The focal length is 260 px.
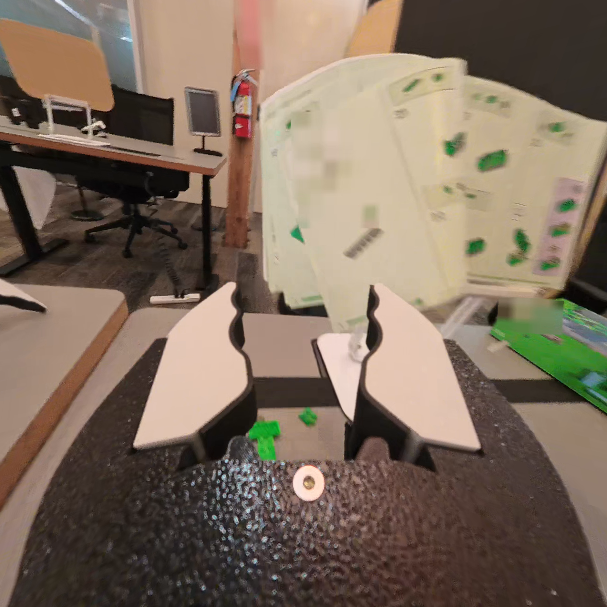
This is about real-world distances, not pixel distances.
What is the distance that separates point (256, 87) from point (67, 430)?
223.1 cm

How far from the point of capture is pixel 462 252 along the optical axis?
0.671 ft

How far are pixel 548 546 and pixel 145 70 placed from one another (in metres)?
3.89

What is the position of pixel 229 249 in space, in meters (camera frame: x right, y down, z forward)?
(-0.657, -0.481, 2.325)

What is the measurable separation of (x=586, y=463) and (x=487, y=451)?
0.43m

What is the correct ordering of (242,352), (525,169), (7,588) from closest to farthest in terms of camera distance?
(242,352), (7,588), (525,169)

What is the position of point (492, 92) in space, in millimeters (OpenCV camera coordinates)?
(170, -189, 231)

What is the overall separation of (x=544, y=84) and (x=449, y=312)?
1.772ft

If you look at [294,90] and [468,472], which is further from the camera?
[294,90]

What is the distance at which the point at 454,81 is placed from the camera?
19.9 cm

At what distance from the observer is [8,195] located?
1.45m

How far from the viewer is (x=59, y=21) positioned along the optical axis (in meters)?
2.39

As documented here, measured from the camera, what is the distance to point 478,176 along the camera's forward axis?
0.25 metres

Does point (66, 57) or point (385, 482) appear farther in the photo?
point (66, 57)

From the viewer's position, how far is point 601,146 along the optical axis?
27.6 centimetres

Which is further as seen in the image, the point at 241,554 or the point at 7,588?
the point at 7,588

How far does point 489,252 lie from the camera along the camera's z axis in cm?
27.2

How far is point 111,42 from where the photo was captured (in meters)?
2.51

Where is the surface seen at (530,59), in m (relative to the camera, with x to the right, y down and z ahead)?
(0.205, -0.221, 0.233)

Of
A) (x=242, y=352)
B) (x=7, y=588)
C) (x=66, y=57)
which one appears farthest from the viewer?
(x=66, y=57)

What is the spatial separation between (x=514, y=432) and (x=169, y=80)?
149.86 inches

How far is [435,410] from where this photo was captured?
0.07 m

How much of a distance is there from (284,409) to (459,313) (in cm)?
27.9
